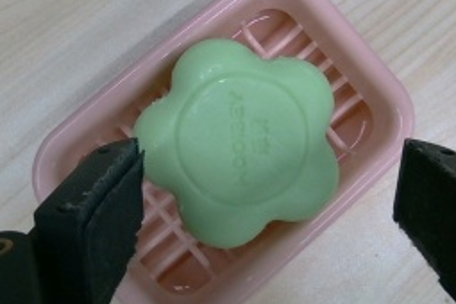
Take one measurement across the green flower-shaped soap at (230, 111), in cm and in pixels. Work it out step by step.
Actual span ≈ 5.9 cm
Edges: (202, 41), (273, 219)
Span in pixels = √((273 − 202)² + (219 − 41)²) = 192 px
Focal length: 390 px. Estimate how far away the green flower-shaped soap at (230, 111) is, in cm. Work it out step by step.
Depth = focal length × actual span / span in pixels = 390 × 5.9 / 192 = 12.0 cm
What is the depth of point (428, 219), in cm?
8.6
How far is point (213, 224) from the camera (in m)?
0.114
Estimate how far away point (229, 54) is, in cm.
12.0
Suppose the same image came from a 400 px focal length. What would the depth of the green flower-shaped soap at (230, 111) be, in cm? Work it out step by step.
Depth = focal length × actual span / span in pixels = 400 × 5.9 / 192 = 12.3 cm
